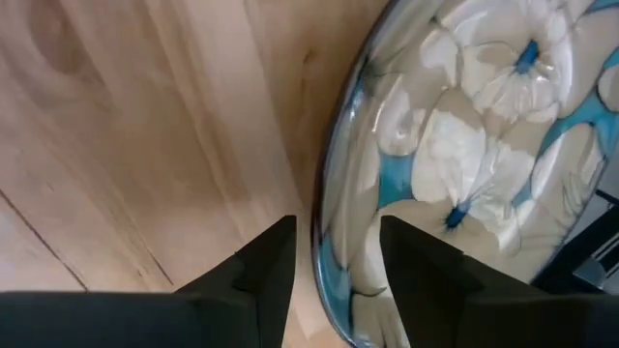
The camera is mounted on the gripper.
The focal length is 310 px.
1. How far away from the viewer does the point at (x=435, y=107) sit?
A: 7.0 centimetres
B: 13.0 centimetres
B
2. The point at (x=549, y=70) to the point at (x=107, y=152), how far?
A: 58.8 centimetres
B: 33.5 centimetres
C: 19.0 centimetres
C
3. Give me the depth of the point at (x=286, y=51).
A: 5.3 centimetres
B: 10.7 centimetres
B
4. delta depth the point at (x=191, y=156) vs the point at (x=238, y=254)?
A: 6.1 centimetres
B: 13.3 centimetres
C: 1.3 centimetres
D: 2.8 centimetres
D
5. What's the distance from my viewpoint to the point at (x=107, y=152)?
A: 24.4 centimetres
B: 14.9 centimetres
C: 9.1 centimetres
D: 40.0 centimetres
C
6. Give the depth of the point at (x=549, y=70) relative to the camera.
A: 7.0 centimetres
B: 10.2 centimetres
C: 22.2 centimetres
D: 15.1 centimetres
D
7. In this picture, how far from the camera is the point at (x=193, y=218)?
A: 41.1 centimetres
B: 21.3 centimetres
C: 79.5 centimetres
D: 11.0 centimetres
D
8. What's the as-the-crow-flies distance from the point at (x=238, y=254) to the point at (x=286, y=51)?
A: 13.5 centimetres
B: 7.0 centimetres
B
